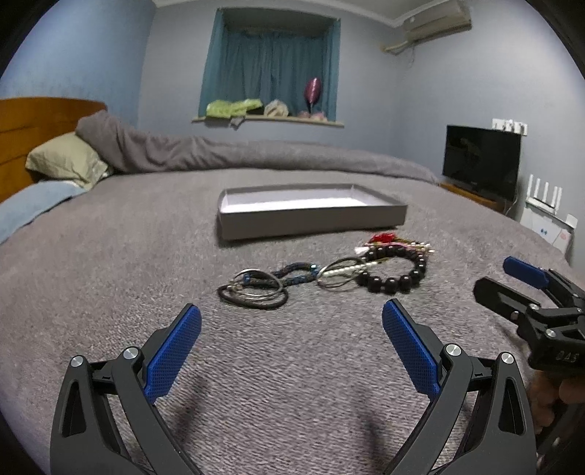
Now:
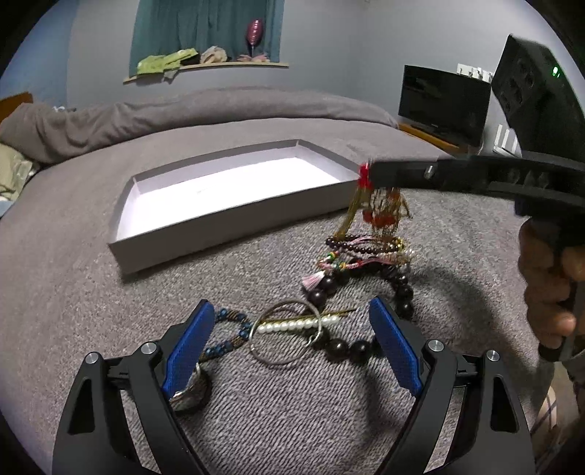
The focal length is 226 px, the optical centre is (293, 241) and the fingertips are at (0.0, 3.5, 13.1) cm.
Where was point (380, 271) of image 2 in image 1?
[406, 255]
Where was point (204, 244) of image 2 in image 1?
[284, 232]
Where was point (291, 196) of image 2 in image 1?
[349, 209]
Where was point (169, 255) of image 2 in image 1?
[261, 232]
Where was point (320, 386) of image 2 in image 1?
[363, 301]
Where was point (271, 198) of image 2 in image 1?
[335, 207]
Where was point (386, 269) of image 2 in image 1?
[410, 253]
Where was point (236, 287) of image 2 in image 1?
[309, 254]
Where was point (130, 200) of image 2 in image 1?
[224, 203]
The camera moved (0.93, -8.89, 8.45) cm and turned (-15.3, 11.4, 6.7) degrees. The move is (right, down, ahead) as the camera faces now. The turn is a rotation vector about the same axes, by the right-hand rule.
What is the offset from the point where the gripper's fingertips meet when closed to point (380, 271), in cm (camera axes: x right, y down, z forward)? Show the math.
In image 1: (406, 255)
Lens distortion: small
Without the rotation = (406, 255) rotated by (15.3, -11.4, -6.7) degrees = (354, 185)
Disparity in y = 185 - 271 = -86 px
Pixels from centre = 185 - 241 = -56 px
Depth = (focal length * move down - pixels from centre * move ahead) / disparity = (226 * (-8.89) - (-56) * 8.45) / (-86) = (-2009.14 - (-473.2)) / (-86) = -1535.94 / (-86) = 17.9 cm
Right of the camera ~ 7.4 cm
Down from the camera ~ 2.5 cm
From the fingertips = (right, down, depth) - fingertips = (7.4, 2.5, 17.9) - (0.0, 3.5, 13.1) = (7.4, -1.0, 4.8) cm
Between the fingers? no
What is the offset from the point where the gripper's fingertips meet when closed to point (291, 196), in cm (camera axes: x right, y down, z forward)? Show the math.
In image 1: (349, 209)
Lens distortion: small
Without the rotation = (349, 209) rotated by (15.3, -11.4, -6.7) degrees = (297, 141)
Disparity in y = 141 - 196 = -55 px
Pixels from centre = 141 - 241 = -100 px
Depth = (focal length * move down - pixels from centre * move ahead) / disparity = (226 * (-8.89) - (-100) * 8.45) / (-55) = (-2009.14 - (-845)) / (-55) = -1164.14 / (-55) = 21.2 cm
Right of the camera = (x - centre x) * depth / focal length = (291 - 293) * 21.2 / 226 = -0.2 cm
Down from the camera = (y - centre y) * depth / focal length = (196 - 241) * 21.2 / 226 = -4.2 cm
From the fingertips = (right, down, depth) - fingertips = (-0.2, -4.2, 21.2) - (0.0, 3.5, 13.1) = (-0.2, -7.7, 8.1) cm
Between the fingers? no
